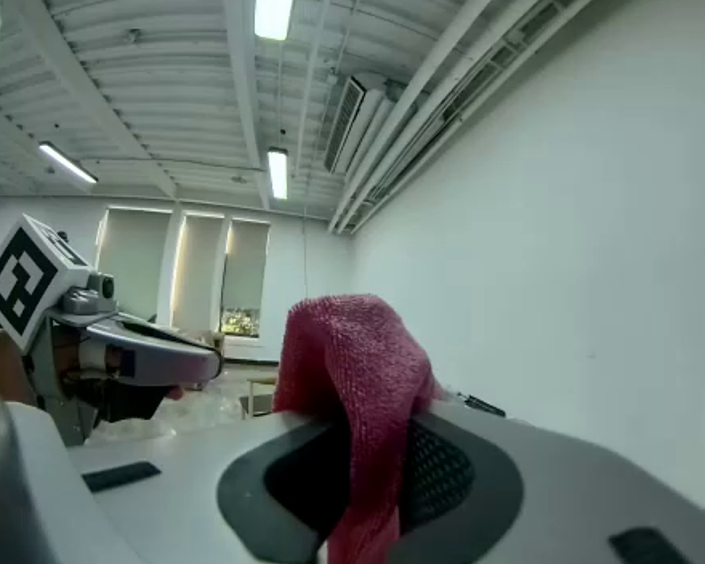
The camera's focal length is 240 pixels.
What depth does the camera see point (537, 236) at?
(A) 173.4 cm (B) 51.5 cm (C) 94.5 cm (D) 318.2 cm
(C) 94.5 cm
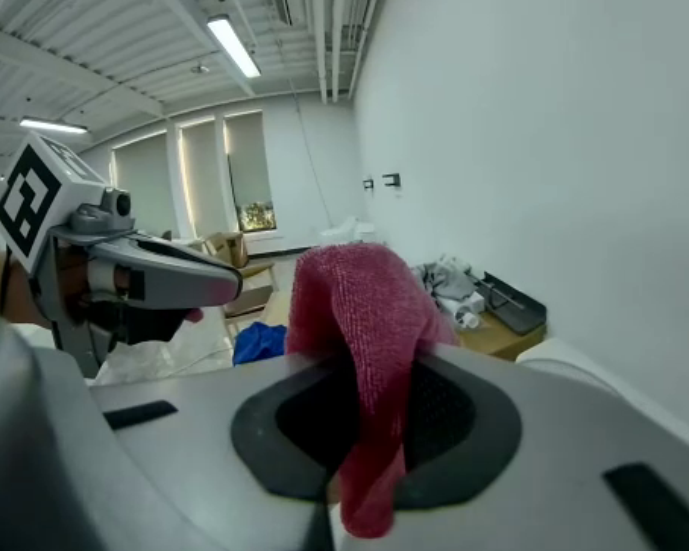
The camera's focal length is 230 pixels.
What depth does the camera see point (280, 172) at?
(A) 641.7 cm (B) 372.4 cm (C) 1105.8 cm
(B) 372.4 cm
